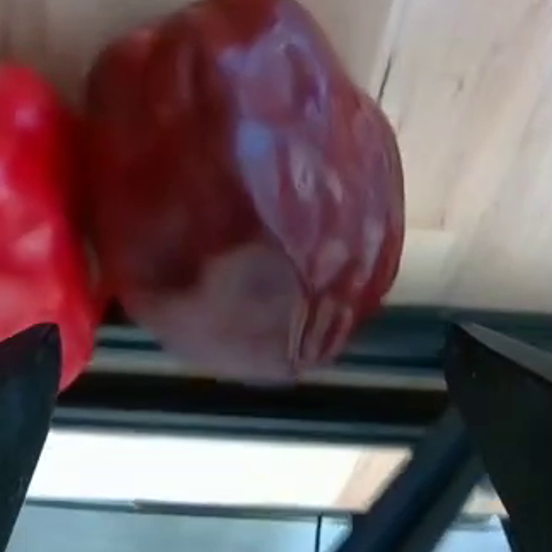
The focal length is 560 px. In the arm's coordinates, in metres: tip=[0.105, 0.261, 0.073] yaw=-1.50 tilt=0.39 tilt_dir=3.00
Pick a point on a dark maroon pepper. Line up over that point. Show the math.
Dark maroon pepper: at (249, 178)
Where the gripper would land: (271, 311)
Gap right in the picture: about -0.006 m
Gap up in the picture: about 0.027 m
Picture right, in the arm's axes = (cos(yaw), sin(yaw)) = (cos(-1.50), sin(-1.50)) = (0.071, -0.997)
Picture up, in the arm's axes = (-sin(yaw), cos(yaw)) = (0.997, 0.071)
Move = gap right * picture right + gap up * picture up = -0.006 * (0.071, -0.997) + 0.027 * (0.997, 0.071) = (0.026, 0.008) m
Target = tip + move = (0.105, 0.261) + (0.026, 0.008) = (0.131, 0.269) m
Length of the move = sqrt(0.026^2 + 0.008^2) = 0.027 m
Already lined up (within 0.02 m)? 0.027 >= 0.02, so no
